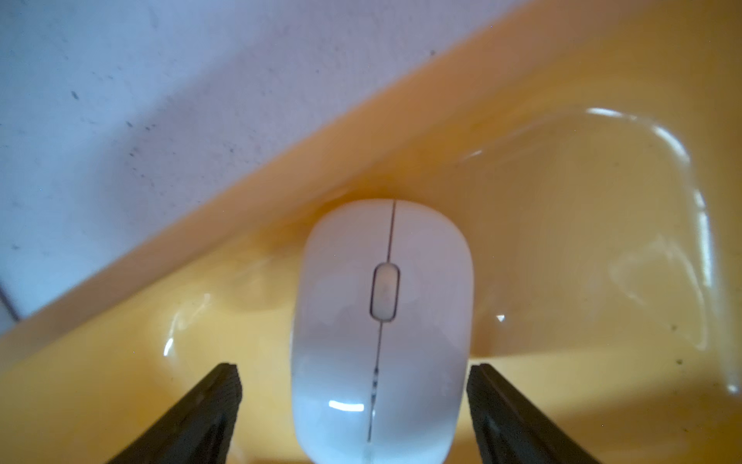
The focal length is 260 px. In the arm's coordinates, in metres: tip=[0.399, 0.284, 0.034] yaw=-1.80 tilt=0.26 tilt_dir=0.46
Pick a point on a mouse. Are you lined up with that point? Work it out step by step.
Mouse: at (381, 322)
Going straight down, the gripper lands at: (360, 379)
Gap right in the image ≈ 0.007 m
Gap up in the image ≈ 0.027 m
Image right, in the arm's axes = (cos(yaw), sin(yaw)) = (cos(-1.80), sin(-1.80)) = (-0.227, -0.974)
Image up, in the arm's axes = (-sin(yaw), cos(yaw)) = (0.974, -0.227)
Move = gap right × image right + gap up × image up = 0.007 × (-0.227, -0.974) + 0.027 × (0.974, -0.227) = (0.025, -0.013) m
Target = tip + move = (0.399, 0.284) + (0.025, -0.013) = (0.424, 0.271) m
Length of the move = √(0.025² + (-0.013)²) = 0.028 m
Lined up (within 0.02 m)? 0.028 ≥ 0.02, so no
